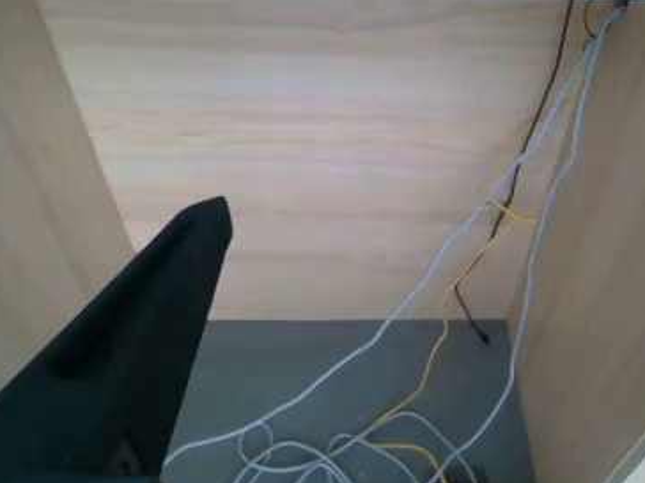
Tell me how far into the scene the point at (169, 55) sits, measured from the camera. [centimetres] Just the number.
85
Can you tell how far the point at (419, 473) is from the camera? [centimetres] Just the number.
103
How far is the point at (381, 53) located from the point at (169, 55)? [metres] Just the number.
0.29
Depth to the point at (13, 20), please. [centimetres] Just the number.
77
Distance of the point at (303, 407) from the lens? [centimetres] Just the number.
112
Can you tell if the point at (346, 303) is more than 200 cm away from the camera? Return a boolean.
false
